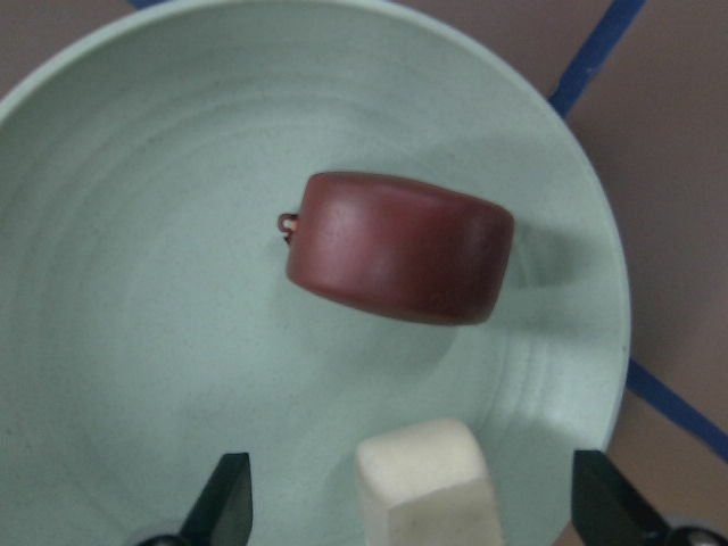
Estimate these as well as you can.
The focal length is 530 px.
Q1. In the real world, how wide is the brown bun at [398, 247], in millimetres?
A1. 35

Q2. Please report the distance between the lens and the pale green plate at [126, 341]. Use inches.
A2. 5.9

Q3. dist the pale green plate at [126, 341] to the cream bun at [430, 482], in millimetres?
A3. 94

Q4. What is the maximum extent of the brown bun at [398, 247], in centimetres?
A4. 6.3

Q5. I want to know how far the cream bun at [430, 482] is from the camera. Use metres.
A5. 0.139

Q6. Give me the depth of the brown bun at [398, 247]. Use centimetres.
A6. 12.9

